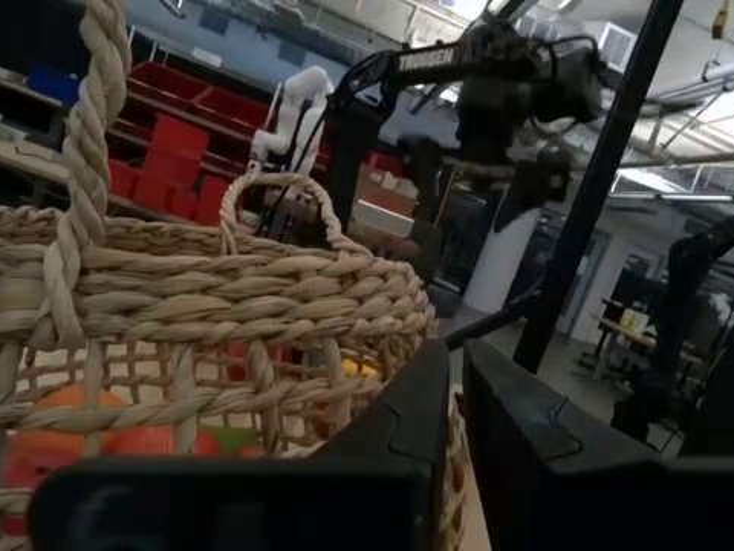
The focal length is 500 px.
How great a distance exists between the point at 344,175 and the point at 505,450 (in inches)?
27.53

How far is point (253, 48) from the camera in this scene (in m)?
5.109

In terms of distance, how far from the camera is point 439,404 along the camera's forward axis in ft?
0.238

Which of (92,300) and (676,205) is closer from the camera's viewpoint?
(92,300)

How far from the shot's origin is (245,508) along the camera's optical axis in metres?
0.035

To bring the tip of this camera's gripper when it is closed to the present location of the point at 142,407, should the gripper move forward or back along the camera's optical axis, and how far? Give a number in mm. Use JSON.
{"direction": "forward", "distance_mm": 48}

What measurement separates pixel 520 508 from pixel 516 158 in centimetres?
47.6

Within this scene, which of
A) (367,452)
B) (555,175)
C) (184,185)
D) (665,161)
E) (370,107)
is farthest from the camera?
(665,161)

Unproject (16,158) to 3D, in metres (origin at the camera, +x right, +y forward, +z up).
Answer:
(-1.584, 2.412, 0.531)

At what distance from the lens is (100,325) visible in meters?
0.159

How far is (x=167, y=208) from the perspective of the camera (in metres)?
2.319

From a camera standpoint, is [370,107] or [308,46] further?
[308,46]

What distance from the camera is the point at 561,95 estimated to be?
1.658 feet

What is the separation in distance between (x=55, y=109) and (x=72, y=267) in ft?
18.074

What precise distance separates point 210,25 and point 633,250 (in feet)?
15.800

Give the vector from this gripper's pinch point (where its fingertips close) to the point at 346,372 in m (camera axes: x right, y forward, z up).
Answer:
(-0.029, 0.083, -0.017)

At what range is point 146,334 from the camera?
16.3 cm

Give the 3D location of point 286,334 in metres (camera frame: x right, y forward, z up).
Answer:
(-0.028, 0.177, -0.021)

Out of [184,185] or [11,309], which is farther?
[184,185]

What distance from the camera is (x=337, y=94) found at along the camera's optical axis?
743 mm

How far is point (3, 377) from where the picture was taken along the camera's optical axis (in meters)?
0.153

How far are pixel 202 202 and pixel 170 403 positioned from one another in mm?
2328

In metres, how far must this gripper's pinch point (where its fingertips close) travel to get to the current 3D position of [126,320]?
0.110

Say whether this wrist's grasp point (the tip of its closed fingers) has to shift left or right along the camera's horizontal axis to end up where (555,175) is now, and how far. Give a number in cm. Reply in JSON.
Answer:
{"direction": "right", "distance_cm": 16.9}

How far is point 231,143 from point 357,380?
494.1 centimetres

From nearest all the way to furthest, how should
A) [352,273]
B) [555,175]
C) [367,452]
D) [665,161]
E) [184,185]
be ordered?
1. [367,452]
2. [352,273]
3. [555,175]
4. [184,185]
5. [665,161]

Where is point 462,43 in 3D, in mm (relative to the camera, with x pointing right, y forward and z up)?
(123, 623, 296)
